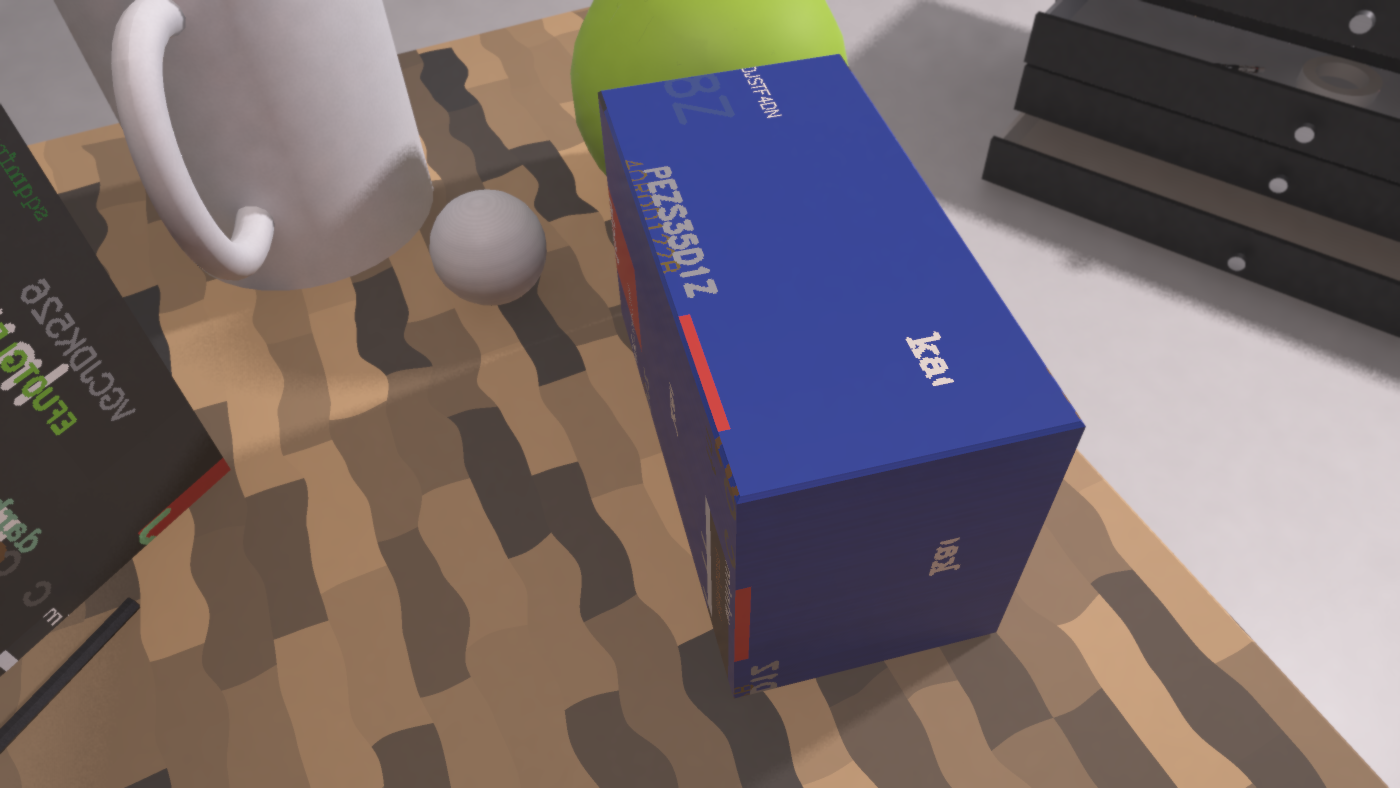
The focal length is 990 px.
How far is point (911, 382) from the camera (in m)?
0.171
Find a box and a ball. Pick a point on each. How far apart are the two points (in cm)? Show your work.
Box: at (823, 373), depth ≈ 17.3 cm
Ball: at (488, 247), depth ≈ 26.8 cm
Difference in the image plane ≈ 8.6 cm
Depth difference = 26.8 - 17.3 = 9.5 cm
Straight-line distance = sqrt(difference in the image plane^2 + depth difference^2) = sqrt(8.6^2 + 9.5^2) = 12.8 cm
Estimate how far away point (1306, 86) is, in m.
1.532
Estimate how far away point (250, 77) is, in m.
0.247
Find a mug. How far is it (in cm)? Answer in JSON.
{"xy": [264, 130], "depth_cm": 25.8}
